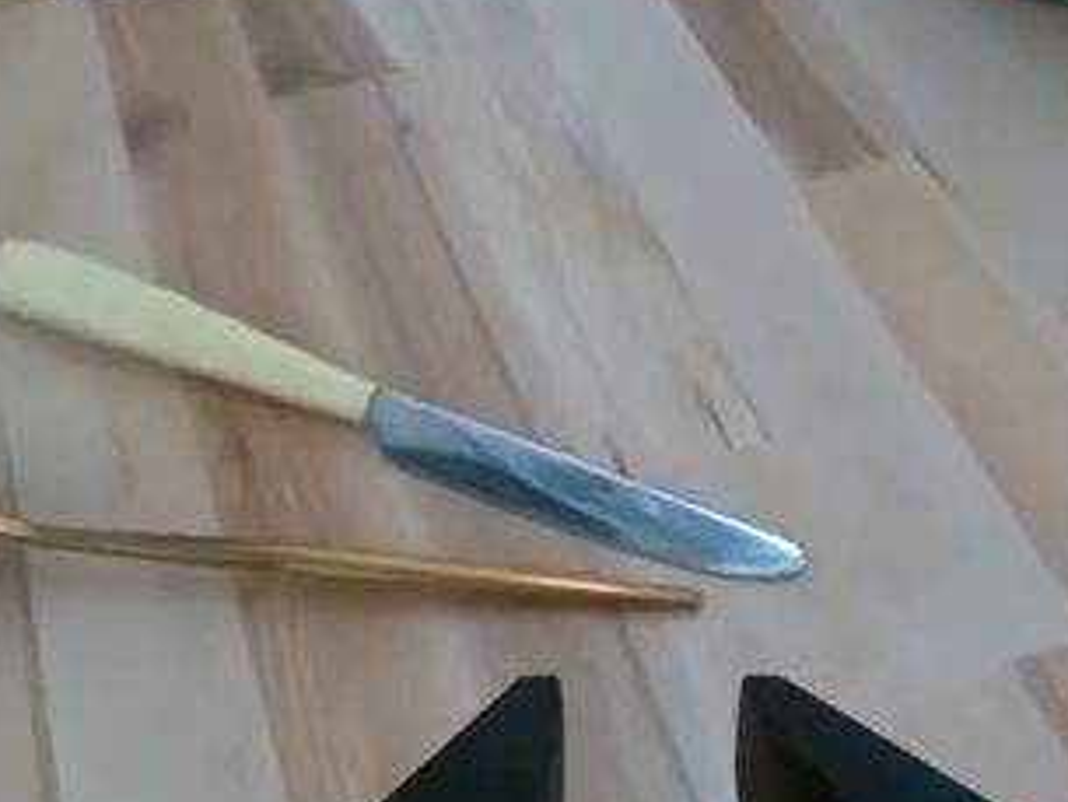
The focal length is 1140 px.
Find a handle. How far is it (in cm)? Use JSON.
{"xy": [47, 285], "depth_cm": 28.8}
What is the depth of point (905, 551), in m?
0.261
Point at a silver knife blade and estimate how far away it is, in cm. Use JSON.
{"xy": [474, 457], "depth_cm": 27.2}
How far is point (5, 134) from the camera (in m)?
0.332
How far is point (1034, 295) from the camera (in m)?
0.300
